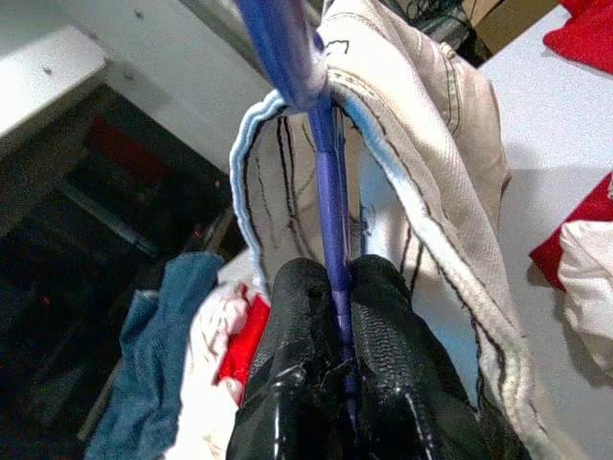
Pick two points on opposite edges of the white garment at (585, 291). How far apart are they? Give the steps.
Actual span ≈ 8.4 cm
Edges: (585, 221), (585, 345)
Apparent span = 345 - 221 = 124 px
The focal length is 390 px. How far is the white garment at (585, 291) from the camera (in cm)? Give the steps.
Depth = focal length × actual span / apparent span = 390 × 8.4 / 124 = 26.4 cm
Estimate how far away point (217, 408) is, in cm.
49.7
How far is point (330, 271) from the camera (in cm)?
8.4
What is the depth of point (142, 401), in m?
0.633
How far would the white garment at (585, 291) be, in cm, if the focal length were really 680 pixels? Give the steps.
Depth = focal length × actual span / apparent span = 680 × 8.4 / 124 = 46.1 cm
